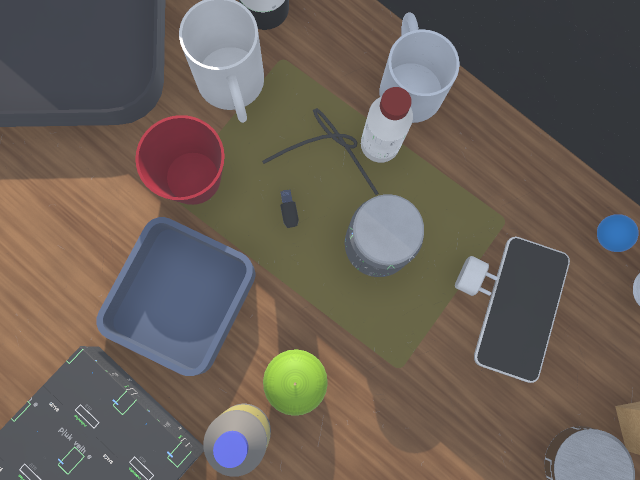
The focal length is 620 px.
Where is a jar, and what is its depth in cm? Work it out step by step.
Location: (384, 235)
Opposite edges: (357, 209), (409, 261)
Span in the image = √((409 - 357)² + (261 - 209)²) = 74 px
Actual span ≈ 7.4 cm
Depth = focal length × actual span / span in the image = 620 × 7.4 / 74 = 62.0 cm
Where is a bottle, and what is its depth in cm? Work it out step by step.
Location: (237, 440)
Opposite edges: (216, 418), (259, 461)
Span in the image = √((259 - 216)² + (461 - 418)²) = 61 px
Actual span ≈ 5.7 cm
Depth = focal length × actual span / span in the image = 620 × 5.7 / 61 = 57.9 cm
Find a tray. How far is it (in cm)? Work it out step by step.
Location: (176, 297)
Opposite edges: (146, 357), (206, 236)
Span in the image = √((206 - 146)² + (357 - 236)²) = 135 px
Actual span ≈ 14.1 cm
Depth = focal length × actual span / span in the image = 620 × 14.1 / 135 = 64.8 cm
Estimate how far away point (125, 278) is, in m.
0.664
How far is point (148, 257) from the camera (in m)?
0.700
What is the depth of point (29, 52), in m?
0.739
